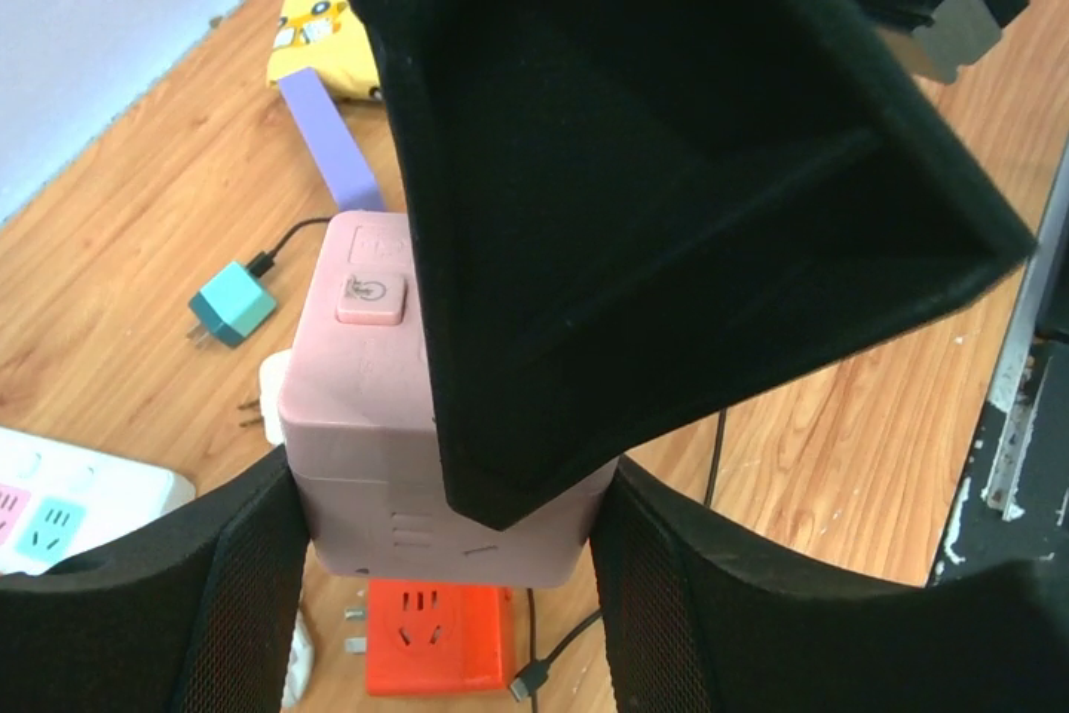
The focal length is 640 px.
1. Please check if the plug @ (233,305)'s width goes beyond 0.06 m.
No
